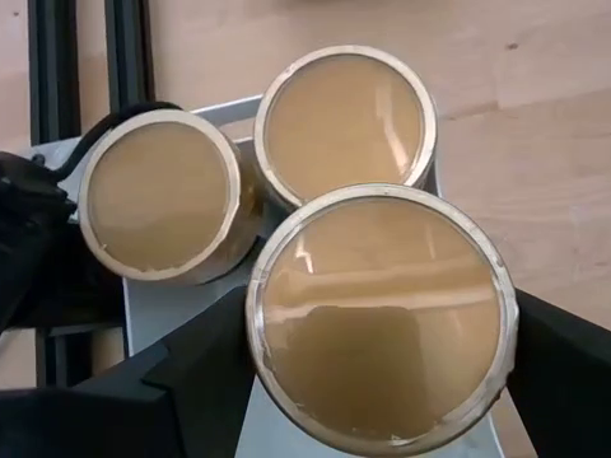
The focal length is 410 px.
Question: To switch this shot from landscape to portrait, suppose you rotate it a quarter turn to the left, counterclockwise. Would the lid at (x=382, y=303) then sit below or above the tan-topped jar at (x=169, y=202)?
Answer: above

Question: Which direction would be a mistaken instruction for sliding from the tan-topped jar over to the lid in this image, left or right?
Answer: left

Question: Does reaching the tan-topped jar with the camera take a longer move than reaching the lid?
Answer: yes

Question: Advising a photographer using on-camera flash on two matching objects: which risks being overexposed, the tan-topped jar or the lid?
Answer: the lid

